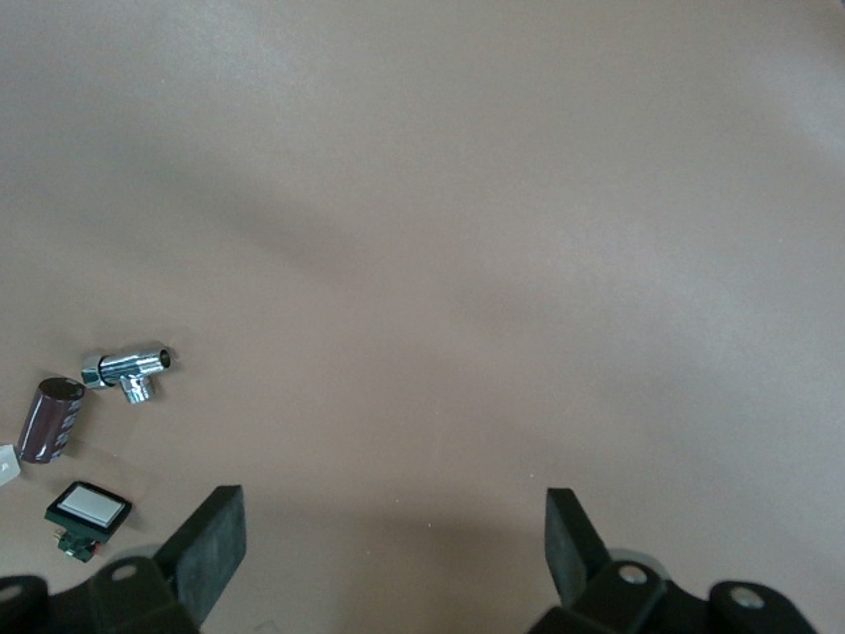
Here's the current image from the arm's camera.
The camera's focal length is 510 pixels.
What is the longest measurement of the brown cylinder in metres? Reply in plain English.
around 0.067m

How far does the brown cylinder lie from the point of view of this shot in metres? Reply in plain English.
About 0.373m.

Give an estimate of the distance between the brown cylinder @ (57, 399) and the chrome fitting @ (134, 369). Use metres. Reply in plain English.
That's roughly 0.061m.

